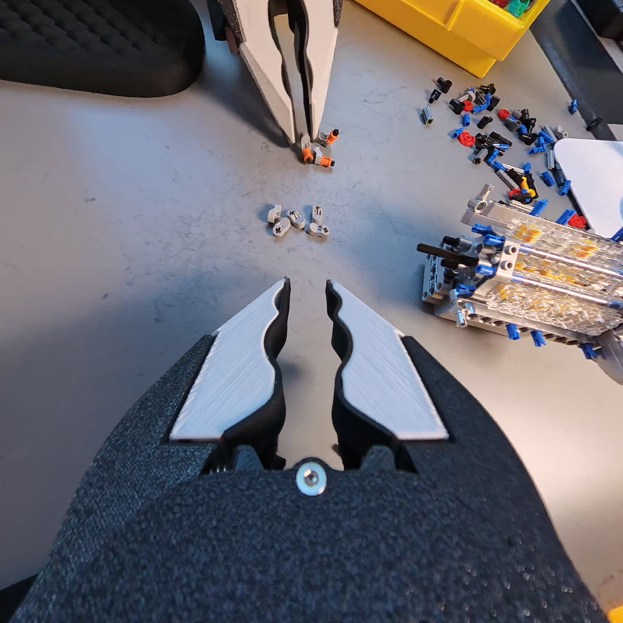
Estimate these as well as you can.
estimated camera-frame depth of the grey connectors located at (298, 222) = 19.1 centimetres.
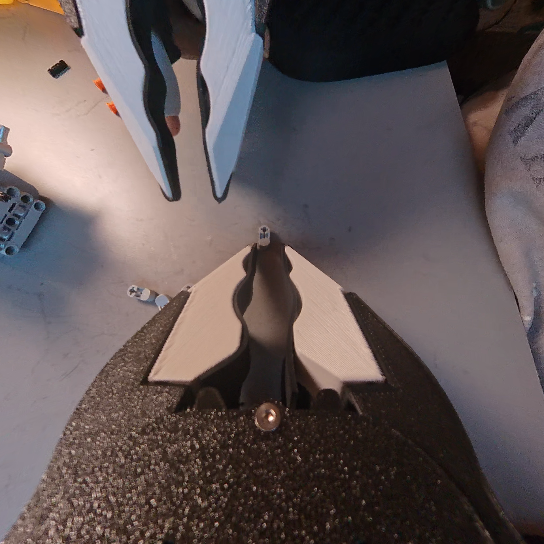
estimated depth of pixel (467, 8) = 18.4 centimetres.
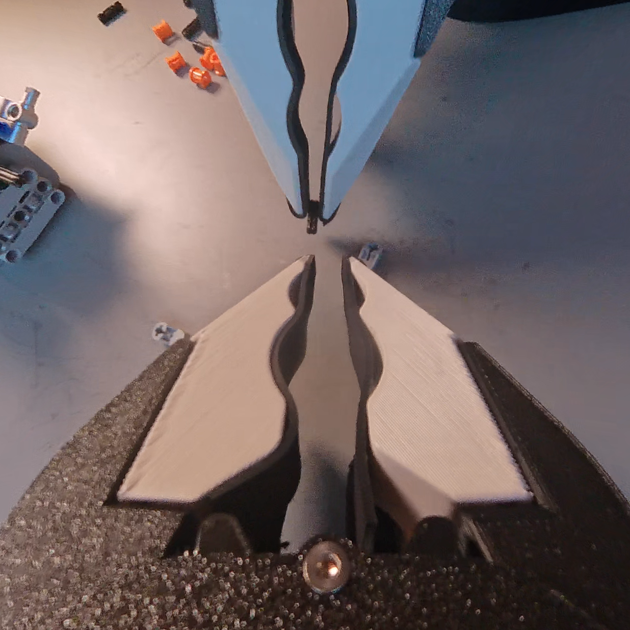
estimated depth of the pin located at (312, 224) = 16.7 centimetres.
